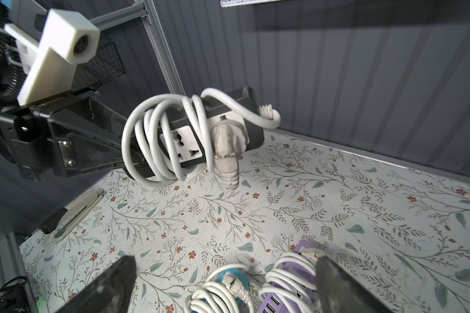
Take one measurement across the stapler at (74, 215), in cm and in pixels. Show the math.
Actual size ≈ 5.7 cm
Endpoints: (65, 206), (80, 221)
Apparent size = sqrt((80 - 65)^2 + (221 - 206)^2) = 21 px
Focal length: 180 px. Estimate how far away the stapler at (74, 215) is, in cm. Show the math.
Distance from the camera = focal length * actual size / apparent size = 180 * 5.7 / 21 = 48.9 cm
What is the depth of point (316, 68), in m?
0.468
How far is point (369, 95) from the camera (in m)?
0.434
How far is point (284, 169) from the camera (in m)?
0.515
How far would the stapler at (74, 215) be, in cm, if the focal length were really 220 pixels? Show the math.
Distance from the camera = focal length * actual size / apparent size = 220 * 5.7 / 21 = 59.7 cm
